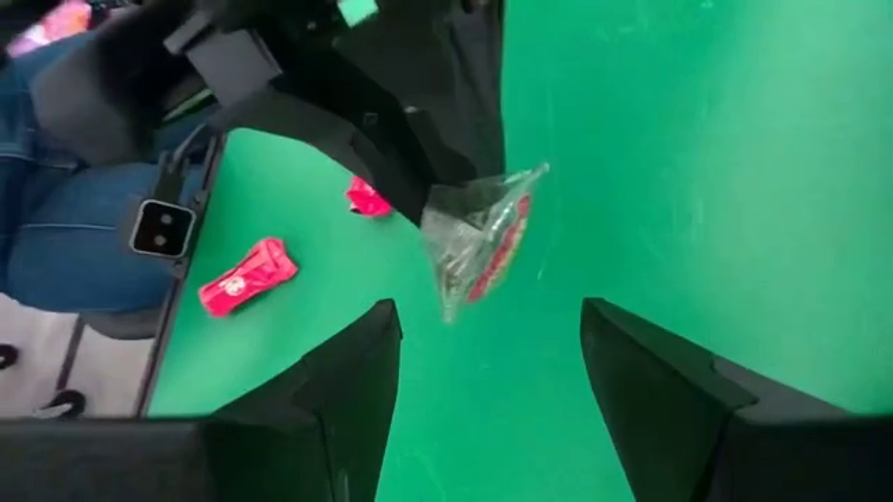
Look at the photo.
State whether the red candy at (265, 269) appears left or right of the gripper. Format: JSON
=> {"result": "left"}
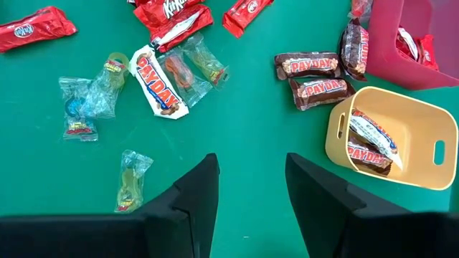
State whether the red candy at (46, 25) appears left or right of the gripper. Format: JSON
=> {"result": "left"}
